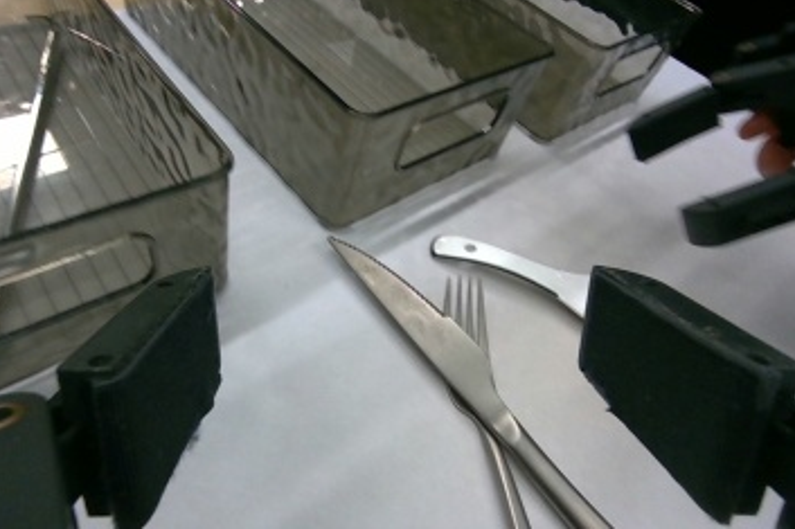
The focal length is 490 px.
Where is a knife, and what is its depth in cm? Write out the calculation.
Location: (447, 345)
Edges: (458, 392), (487, 368)
Apparent size = sqrt((487 - 458)^2 + (392 - 368)^2) = 38 px
Real size: about 1.8 cm
Depth = focal length * real size / apparent size = 490 * 1.8 / 38 = 23.2 cm
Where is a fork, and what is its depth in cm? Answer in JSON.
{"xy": [469, 318], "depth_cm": 24.7}
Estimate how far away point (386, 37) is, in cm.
37.6
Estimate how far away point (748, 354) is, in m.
0.07
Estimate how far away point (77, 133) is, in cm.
26.9
